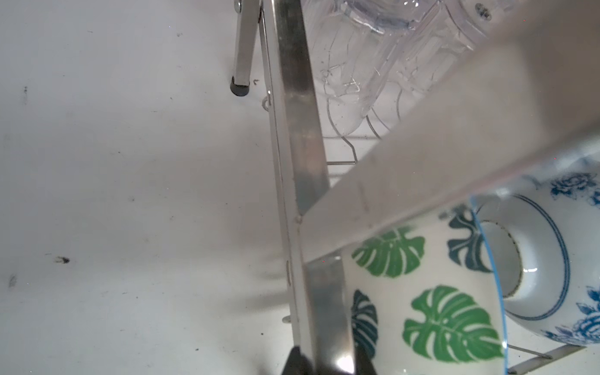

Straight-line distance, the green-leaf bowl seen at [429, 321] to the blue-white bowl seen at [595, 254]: 4.7 inches.
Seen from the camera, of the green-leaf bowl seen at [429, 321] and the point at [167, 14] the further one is the point at [167, 14].
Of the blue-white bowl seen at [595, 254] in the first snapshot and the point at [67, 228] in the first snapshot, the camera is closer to the blue-white bowl seen at [595, 254] in the first snapshot.
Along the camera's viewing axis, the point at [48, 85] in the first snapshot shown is 8.8 inches out.
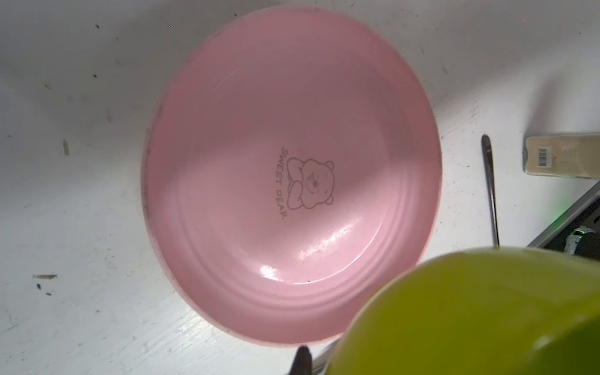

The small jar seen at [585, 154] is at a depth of 10.3 inches.
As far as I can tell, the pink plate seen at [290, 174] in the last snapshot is 7.9 inches from the camera.
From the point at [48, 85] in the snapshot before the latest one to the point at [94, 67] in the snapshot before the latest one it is 1.2 inches.
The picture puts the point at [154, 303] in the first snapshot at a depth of 7.8 inches.
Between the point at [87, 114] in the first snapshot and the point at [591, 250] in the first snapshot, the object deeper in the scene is the point at [87, 114] in the first snapshot.
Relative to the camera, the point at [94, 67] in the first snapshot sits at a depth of 9.4 inches.
